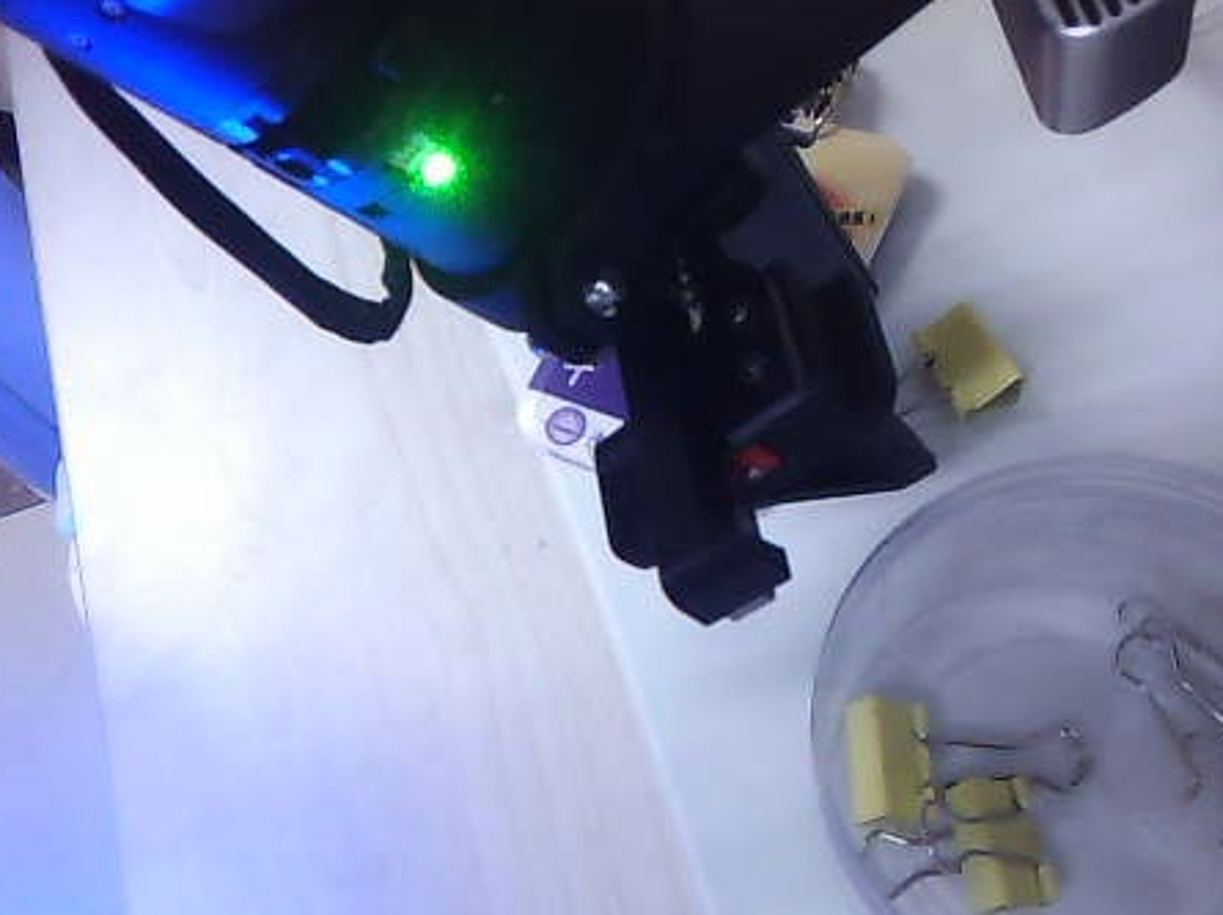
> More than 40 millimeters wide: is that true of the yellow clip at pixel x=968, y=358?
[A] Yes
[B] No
[B] No
